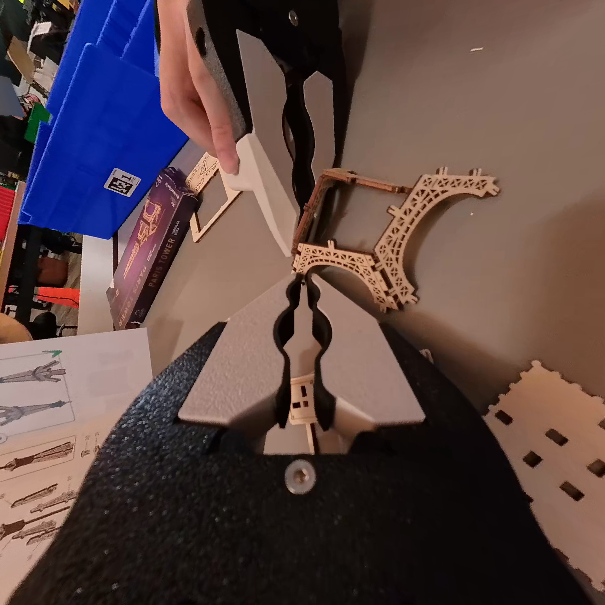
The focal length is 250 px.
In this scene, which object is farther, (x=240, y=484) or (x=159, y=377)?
(x=159, y=377)

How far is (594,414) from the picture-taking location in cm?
8.0

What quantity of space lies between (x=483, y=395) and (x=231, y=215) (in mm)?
215

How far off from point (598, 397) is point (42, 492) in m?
0.325

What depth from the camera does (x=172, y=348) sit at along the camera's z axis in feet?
0.805

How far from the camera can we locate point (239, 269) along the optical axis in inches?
8.01

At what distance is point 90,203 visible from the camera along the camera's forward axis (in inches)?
13.67

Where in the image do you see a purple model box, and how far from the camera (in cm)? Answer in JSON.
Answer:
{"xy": [147, 262], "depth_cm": 27.2}

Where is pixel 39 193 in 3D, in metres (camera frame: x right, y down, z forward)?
(-0.322, -0.134, 0.311)

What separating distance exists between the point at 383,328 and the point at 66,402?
0.257 m

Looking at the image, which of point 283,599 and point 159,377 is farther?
point 159,377

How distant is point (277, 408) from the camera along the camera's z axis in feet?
0.231

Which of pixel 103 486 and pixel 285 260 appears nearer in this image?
pixel 103 486

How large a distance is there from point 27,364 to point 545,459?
0.298 meters

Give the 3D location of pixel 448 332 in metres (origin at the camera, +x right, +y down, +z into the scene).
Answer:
(0.063, 0.013, 0.110)

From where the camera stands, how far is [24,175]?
2.565 meters

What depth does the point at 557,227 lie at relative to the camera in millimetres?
94

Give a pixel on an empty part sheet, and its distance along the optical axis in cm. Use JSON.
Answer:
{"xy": [209, 209], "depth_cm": 24.7}

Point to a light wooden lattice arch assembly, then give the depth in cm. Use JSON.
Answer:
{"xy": [340, 258], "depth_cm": 12.9}

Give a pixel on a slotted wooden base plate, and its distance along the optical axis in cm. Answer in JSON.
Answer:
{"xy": [556, 442], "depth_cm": 8.4}

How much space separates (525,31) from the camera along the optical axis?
4.38 inches
